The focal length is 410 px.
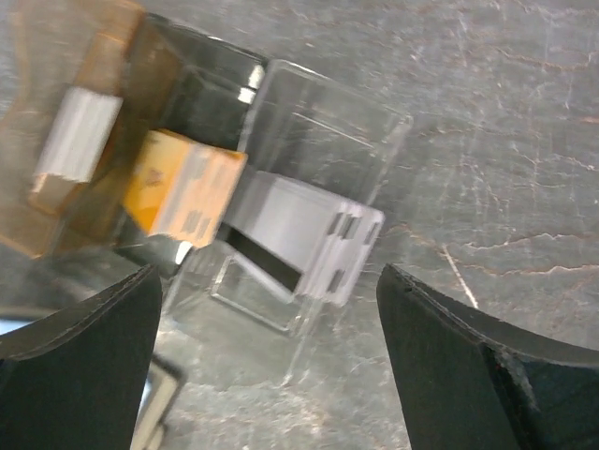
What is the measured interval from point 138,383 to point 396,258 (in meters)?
0.197

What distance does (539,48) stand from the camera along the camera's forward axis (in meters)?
0.269

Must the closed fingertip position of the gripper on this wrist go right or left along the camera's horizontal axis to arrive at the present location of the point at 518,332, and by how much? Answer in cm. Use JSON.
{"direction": "right", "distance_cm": 5.8}

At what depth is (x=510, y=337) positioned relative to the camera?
0.274 ft

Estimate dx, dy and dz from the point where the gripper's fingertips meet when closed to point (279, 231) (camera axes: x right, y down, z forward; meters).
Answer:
(-0.001, -0.014, 0.088)

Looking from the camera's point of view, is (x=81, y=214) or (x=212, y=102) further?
(x=212, y=102)

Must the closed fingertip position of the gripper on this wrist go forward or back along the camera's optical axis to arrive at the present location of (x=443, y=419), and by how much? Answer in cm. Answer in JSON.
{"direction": "back", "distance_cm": 5.5}

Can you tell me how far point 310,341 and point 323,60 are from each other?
19.4 cm

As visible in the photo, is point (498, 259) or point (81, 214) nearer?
point (81, 214)

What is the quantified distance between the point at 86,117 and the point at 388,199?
195 mm

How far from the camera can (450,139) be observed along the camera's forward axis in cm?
27.4

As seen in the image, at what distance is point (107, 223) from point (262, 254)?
0.390ft

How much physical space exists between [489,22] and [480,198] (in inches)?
4.53

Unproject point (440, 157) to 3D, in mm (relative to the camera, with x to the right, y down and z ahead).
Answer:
(93, -44, 274)

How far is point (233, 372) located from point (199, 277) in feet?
0.238

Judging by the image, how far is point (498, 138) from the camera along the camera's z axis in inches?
10.68

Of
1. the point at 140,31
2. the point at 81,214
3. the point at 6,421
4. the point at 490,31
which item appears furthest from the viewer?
the point at 490,31

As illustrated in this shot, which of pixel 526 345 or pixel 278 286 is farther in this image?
pixel 278 286

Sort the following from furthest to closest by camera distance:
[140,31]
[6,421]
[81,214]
[81,214], [140,31], [6,421]

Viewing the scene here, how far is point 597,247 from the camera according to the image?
267 millimetres

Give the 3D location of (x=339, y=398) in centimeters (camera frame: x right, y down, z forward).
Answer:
(2.7, 12.0, 28.1)

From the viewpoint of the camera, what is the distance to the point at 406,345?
118 millimetres

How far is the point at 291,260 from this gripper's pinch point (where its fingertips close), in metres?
0.073

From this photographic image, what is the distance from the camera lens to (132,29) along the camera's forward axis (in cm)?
22.2

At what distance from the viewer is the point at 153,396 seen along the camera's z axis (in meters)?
0.291

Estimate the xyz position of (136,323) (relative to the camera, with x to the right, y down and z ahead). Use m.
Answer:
(-0.048, 0.029, 0.116)

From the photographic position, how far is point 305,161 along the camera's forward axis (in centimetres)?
28.1
